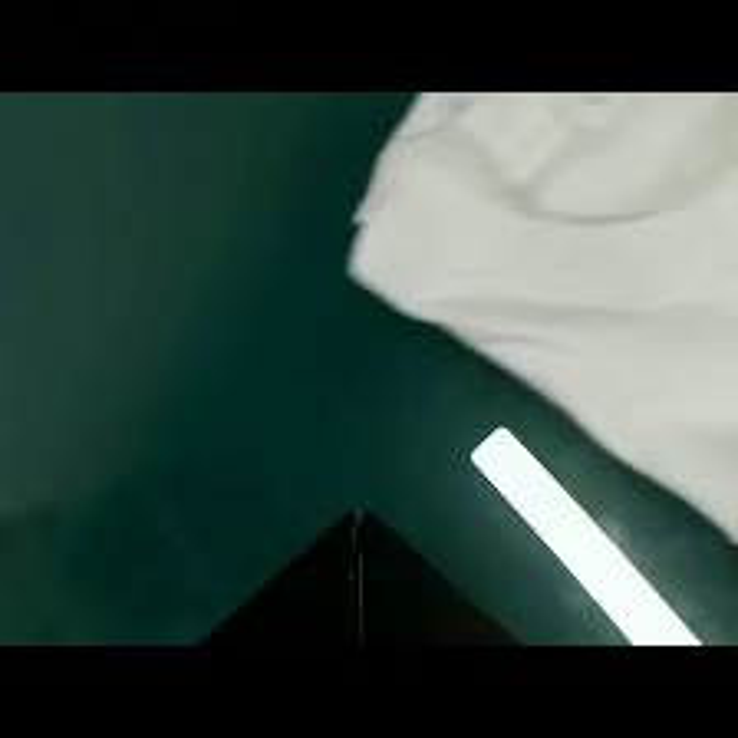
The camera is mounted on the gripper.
estimated depth of the surface at x=627, y=271 (centimeters) = 31.8
far object the surface at x=611, y=252 vs the surface at x=403, y=515 = surface at x=403, y=515
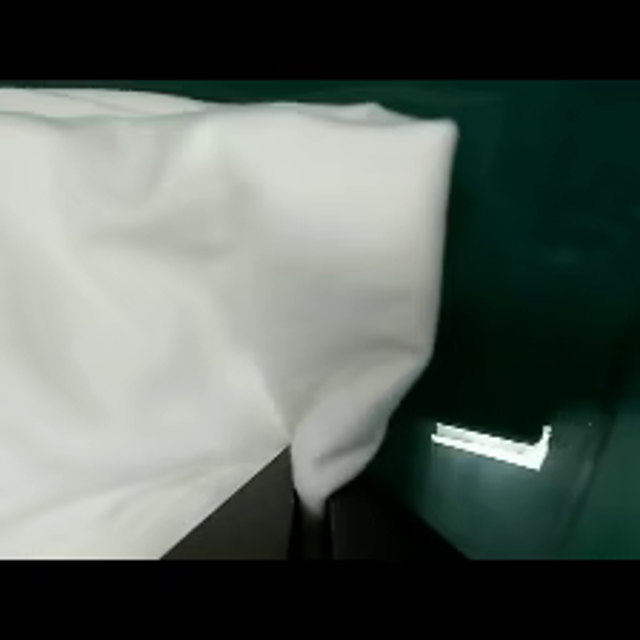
estimated depth of the surface at x=207, y=530 (centimeters) = 11.8
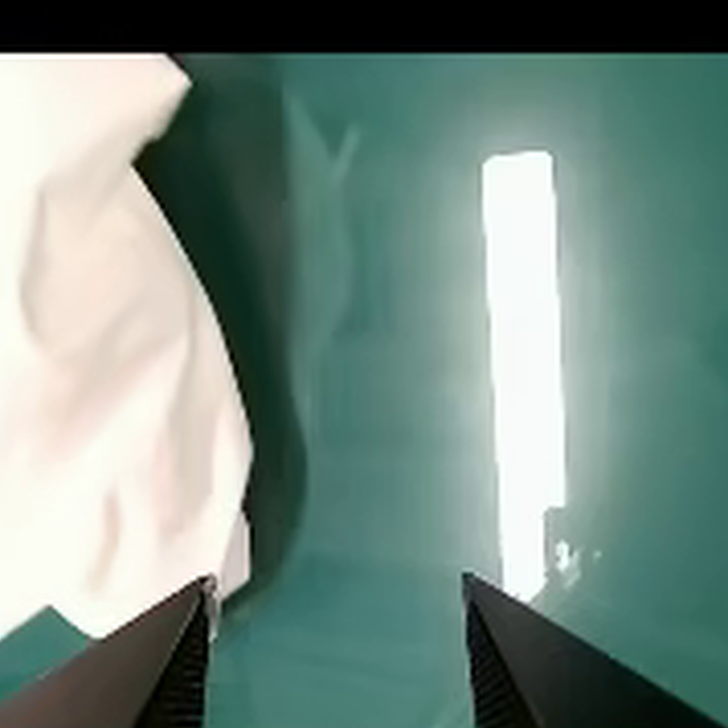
estimated depth of the surface at x=550, y=631 (centimeters) = 13.5
